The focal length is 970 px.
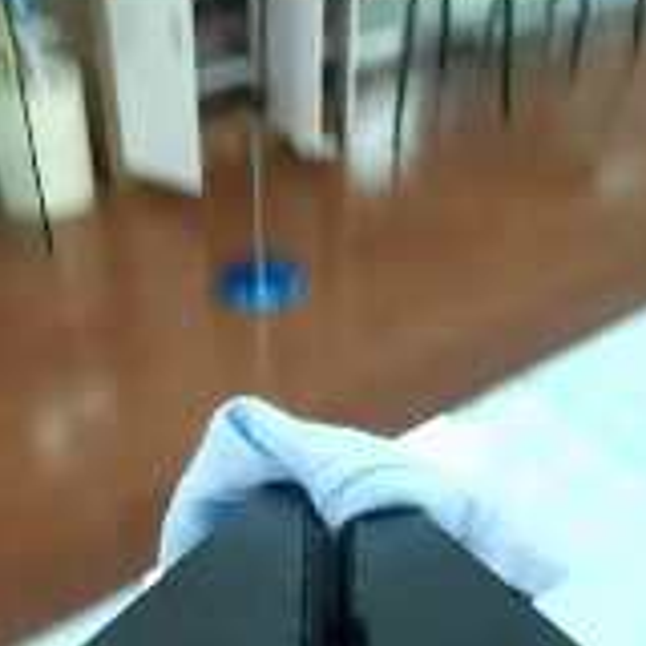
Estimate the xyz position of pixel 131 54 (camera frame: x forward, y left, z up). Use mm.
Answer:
(1918, 375, 526)

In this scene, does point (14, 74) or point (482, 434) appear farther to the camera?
point (14, 74)

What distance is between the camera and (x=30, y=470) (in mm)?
1313

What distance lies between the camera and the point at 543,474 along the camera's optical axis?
104.7 cm

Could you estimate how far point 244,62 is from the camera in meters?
2.23

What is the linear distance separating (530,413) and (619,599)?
0.29 metres

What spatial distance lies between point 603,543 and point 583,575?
2.07 inches

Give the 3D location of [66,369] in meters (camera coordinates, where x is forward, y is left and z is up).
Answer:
(1.514, 0.398, -0.072)

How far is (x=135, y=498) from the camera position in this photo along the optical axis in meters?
1.27

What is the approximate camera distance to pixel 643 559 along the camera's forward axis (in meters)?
0.94

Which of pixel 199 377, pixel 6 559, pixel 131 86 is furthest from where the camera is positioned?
pixel 131 86

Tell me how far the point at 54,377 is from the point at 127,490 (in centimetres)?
29.7

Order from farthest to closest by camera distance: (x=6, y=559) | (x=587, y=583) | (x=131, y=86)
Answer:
1. (x=131, y=86)
2. (x=6, y=559)
3. (x=587, y=583)

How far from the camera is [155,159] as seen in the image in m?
2.04

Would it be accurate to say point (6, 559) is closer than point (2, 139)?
Yes

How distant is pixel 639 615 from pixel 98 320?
1.04 m

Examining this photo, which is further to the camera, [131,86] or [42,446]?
[131,86]

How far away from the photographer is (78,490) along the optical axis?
127.9 centimetres

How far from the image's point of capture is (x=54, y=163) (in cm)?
191.4

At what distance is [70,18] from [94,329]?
2.222 feet

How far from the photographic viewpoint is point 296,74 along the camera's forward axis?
2.17m

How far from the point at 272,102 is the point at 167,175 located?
1.140 ft

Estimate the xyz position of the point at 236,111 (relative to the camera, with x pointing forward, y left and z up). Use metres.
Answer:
(2.252, 0.200, 0.489)
